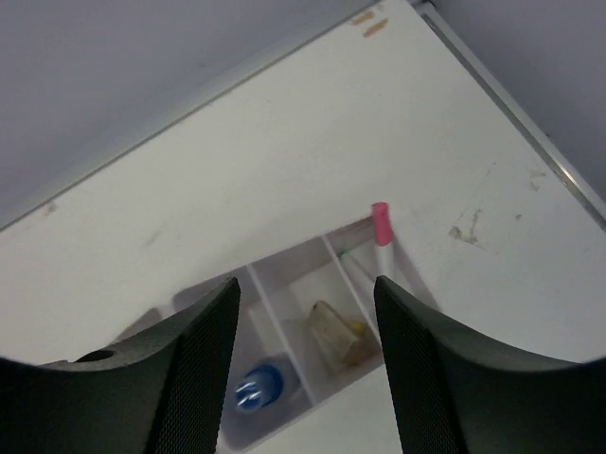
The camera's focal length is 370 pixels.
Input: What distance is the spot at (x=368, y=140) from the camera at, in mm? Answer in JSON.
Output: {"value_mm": 365}
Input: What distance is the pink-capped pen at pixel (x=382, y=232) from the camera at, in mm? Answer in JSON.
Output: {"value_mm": 264}
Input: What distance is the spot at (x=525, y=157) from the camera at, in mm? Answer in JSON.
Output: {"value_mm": 338}
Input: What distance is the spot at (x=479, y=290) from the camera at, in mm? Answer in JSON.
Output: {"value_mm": 317}
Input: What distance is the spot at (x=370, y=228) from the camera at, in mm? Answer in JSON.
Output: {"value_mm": 299}
